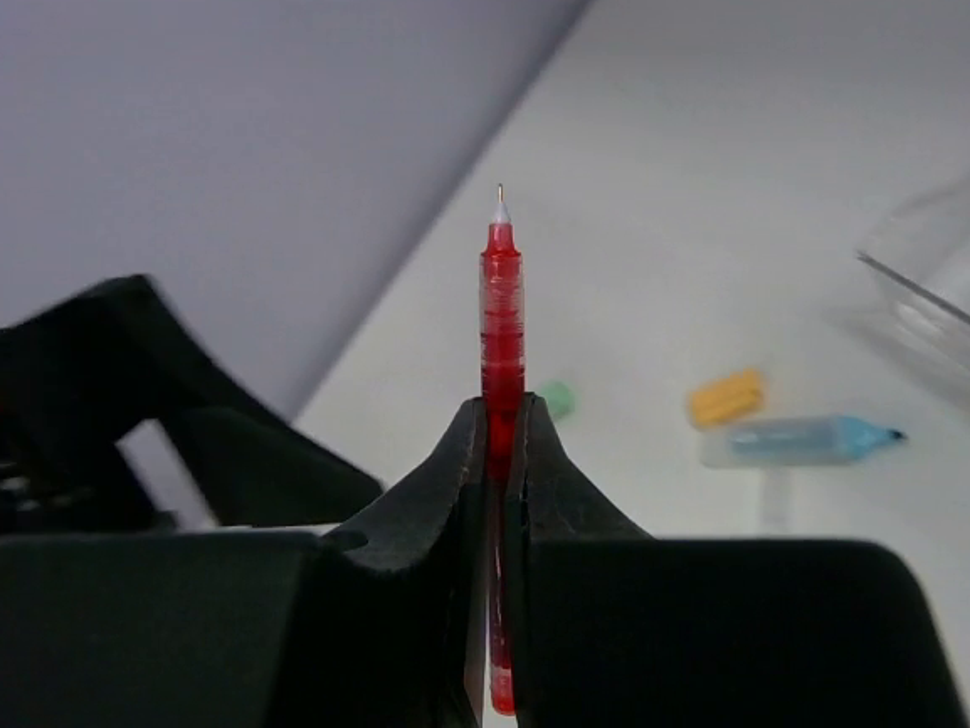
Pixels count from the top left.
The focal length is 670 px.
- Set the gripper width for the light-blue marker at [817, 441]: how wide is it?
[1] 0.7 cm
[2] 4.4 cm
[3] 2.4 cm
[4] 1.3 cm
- 3
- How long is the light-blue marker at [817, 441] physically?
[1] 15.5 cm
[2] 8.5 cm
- 2
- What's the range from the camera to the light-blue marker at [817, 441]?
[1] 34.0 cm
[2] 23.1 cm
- 1
